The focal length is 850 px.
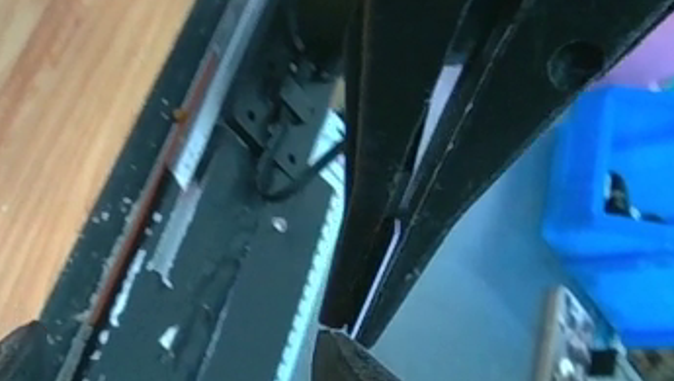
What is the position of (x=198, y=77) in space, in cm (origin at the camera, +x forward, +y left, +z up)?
(46.8, 7.8, 6.3)

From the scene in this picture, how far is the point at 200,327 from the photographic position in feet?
1.438

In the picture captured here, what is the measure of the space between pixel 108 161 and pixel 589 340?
0.555 m

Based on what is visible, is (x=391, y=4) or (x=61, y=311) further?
(x=61, y=311)

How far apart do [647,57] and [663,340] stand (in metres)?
0.266

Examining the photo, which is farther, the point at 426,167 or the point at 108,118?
the point at 108,118

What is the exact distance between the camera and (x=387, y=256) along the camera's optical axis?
181mm

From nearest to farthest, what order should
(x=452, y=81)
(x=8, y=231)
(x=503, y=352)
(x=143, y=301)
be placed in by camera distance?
(x=452, y=81) < (x=8, y=231) < (x=143, y=301) < (x=503, y=352)

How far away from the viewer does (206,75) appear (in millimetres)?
474

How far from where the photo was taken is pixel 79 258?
38.4cm

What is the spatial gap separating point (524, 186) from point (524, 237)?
0.151 ft

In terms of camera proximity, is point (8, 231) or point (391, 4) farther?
point (8, 231)

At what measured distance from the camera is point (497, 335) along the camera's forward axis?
2.303 ft

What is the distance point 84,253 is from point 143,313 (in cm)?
4.5

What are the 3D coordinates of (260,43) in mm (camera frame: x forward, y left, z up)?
(504, 47, 86)

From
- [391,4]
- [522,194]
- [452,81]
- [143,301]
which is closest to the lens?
[391,4]

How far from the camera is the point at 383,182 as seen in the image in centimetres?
17.0

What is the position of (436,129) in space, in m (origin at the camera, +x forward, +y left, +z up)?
(0.173, -0.019, 0.012)

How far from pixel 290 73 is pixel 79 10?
0.150 metres

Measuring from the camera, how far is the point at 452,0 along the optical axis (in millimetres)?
147

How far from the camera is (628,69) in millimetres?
852

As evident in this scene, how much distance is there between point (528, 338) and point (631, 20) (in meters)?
0.633

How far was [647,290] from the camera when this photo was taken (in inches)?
31.63
